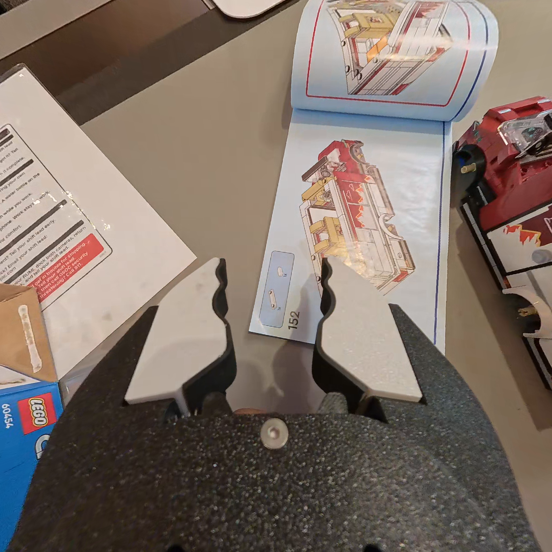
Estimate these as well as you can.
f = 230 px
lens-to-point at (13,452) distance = 126 millimetres
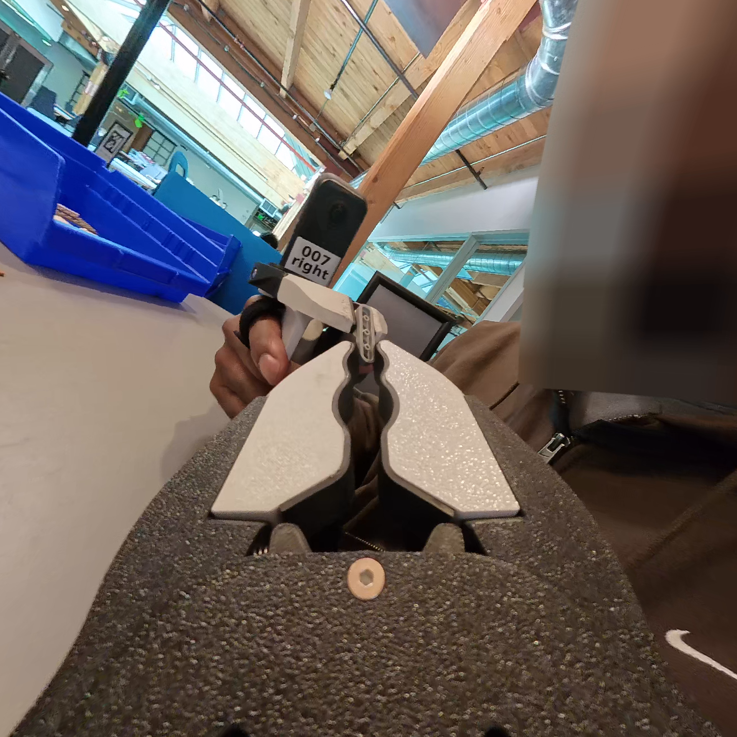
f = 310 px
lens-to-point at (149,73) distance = 4750 millimetres
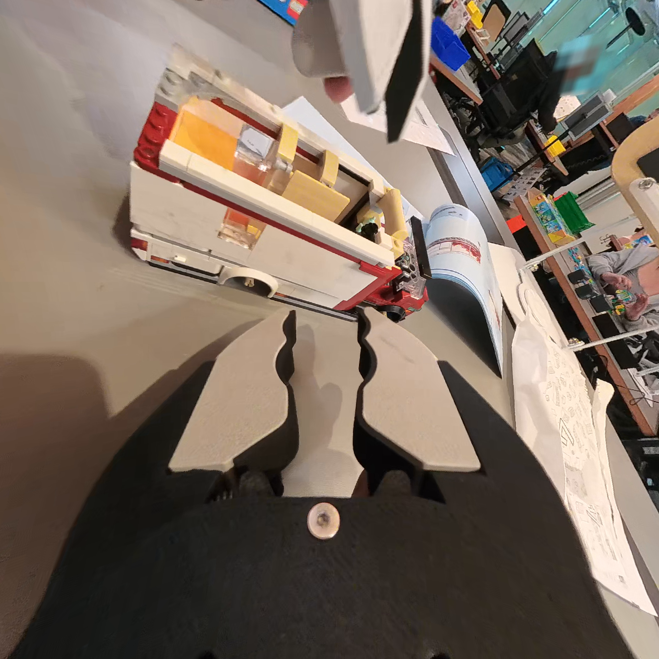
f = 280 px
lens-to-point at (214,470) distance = 62 millimetres
